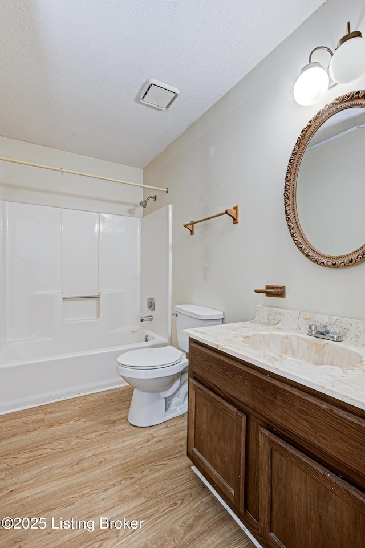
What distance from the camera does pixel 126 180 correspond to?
10.1 feet

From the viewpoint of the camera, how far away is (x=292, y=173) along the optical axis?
1320 millimetres

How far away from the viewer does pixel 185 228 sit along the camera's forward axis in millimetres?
2289

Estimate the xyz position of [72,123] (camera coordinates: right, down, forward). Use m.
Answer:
(-0.93, -1.27, 2.18)

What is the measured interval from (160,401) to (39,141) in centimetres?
259

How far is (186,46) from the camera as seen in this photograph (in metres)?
1.44

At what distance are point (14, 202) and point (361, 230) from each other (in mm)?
2796

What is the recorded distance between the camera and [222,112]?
72.6 inches

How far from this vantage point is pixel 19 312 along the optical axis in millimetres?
2492

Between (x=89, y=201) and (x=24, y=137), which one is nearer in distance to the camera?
(x=24, y=137)

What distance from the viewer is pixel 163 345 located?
2.47m

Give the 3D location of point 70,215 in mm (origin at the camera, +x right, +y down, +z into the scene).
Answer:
(-1188, -623, 2734)

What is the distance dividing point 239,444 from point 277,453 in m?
0.18

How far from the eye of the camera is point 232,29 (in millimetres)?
1340

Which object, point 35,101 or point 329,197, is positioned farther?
point 35,101

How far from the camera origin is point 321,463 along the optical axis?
27.3 inches

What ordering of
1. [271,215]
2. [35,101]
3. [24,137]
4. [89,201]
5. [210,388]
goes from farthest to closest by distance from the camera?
[89,201], [24,137], [35,101], [271,215], [210,388]

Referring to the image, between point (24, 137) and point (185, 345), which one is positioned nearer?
point (185, 345)

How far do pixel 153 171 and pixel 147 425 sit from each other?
2464 mm

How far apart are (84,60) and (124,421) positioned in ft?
7.73

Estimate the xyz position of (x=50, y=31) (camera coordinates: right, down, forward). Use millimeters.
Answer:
(-692, -1271, 1353)

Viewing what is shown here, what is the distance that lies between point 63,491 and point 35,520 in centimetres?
16

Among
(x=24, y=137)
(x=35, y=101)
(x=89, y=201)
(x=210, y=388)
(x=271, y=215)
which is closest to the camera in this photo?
(x=210, y=388)
